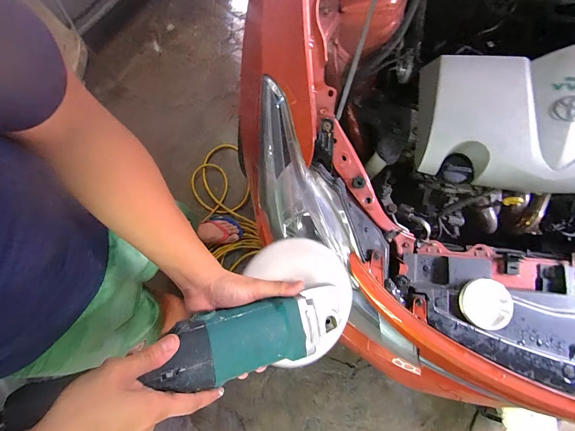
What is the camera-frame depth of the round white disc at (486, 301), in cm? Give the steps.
Edge pixels: (458, 304), (513, 304)
Real size parallel to the image plane ≈ 11.3 cm
Apparent size = 513 - 458 = 55 px
Focal length ≈ 290 px
Depth = focal length × real size / apparent size = 290 × 11.3 / 55 = 59.6 cm
